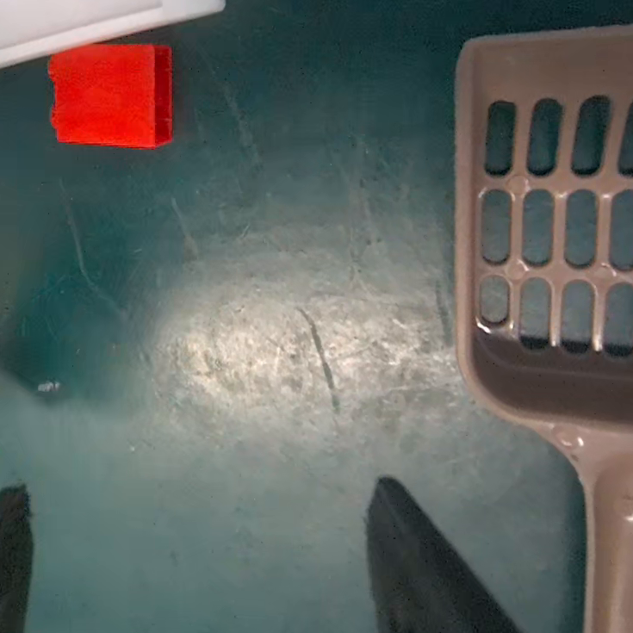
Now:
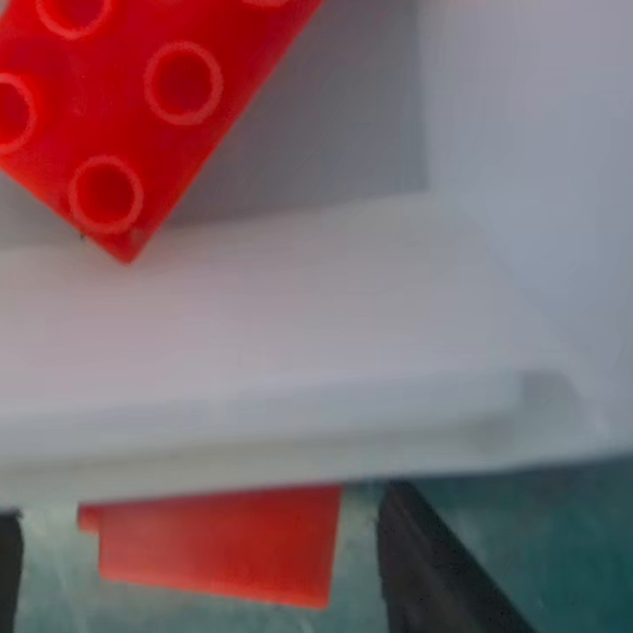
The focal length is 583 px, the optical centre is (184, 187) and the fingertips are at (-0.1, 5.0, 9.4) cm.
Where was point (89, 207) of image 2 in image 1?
out of view
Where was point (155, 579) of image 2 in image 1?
[84, 137]
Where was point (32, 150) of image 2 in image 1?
out of view
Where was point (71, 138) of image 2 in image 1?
out of view
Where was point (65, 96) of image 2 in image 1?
out of view
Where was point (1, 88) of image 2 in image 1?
out of view
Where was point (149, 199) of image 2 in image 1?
out of view
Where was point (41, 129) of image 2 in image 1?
out of view
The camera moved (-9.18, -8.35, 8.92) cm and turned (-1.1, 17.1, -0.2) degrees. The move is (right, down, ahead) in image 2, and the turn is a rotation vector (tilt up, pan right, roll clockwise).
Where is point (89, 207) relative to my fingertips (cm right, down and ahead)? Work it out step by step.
Match in image 1: out of view, so can't triangulate
Estimated depth ≈ 7.5 cm
Right of the camera = (x − centre x) × depth / focal length = (89 − 184) × 7.5 / 583 = -1.2 cm
Down from the camera = (y − centre y) × depth / focal length = (207 − 187) × 7.5 / 583 = 0.3 cm
From the fingertips = (right, down, depth) − fingertips = (-1.2, 0.3, 7.5) − (-0.1, 5.0, 9.4) = (-1.1, -4.7, -1.9) cm
Between the fingers? no
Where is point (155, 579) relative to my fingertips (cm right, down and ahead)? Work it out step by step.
Match in image 1: (84, 137)
Lens distortion: small
With the camera's turn undone = (84, 137) rotated by (1.1, -17.1, 0.2) degrees = (-111, 119)
Parallax in y = 119 − 579 = -460 px
Pixels from centre = 119 − 187 = -68 px
Depth = (focal length × move down − pixels from centre × move ahead) / parallax = (583 × (-8.35) − (-68) × 8.92) / (-460) = (-4868.05 − (-606.56)) / (-460) = -4261.49 / (-460) = 9.3 cm
Right of the camera ≈ -0.5 cm
Down from the camera ≈ 5.8 cm
From the fingertips = (right, down, depth) − fingertips = (-0.5, 5.8, 9.3) − (-0.1, 5.0, 9.4) = (-0.4, 0.8, -0.1) cm
Between the fingers? yes
